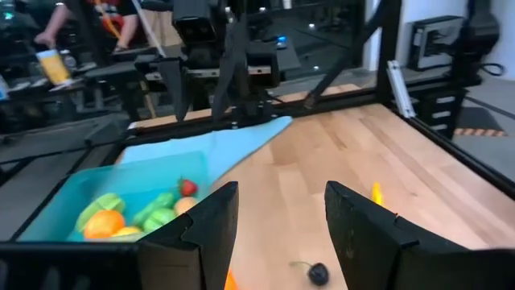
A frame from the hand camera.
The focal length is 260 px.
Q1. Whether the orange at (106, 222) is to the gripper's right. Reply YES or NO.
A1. NO

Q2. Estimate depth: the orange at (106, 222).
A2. 0.389 m

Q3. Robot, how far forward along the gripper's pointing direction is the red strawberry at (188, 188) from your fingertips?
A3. 0.312 m

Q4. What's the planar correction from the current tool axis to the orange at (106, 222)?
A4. 0.242 m to the left / 0.184 m down

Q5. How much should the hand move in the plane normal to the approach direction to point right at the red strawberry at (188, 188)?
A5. 0.137 m to the left / 0.169 m down

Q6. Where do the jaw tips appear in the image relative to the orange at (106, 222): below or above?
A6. above

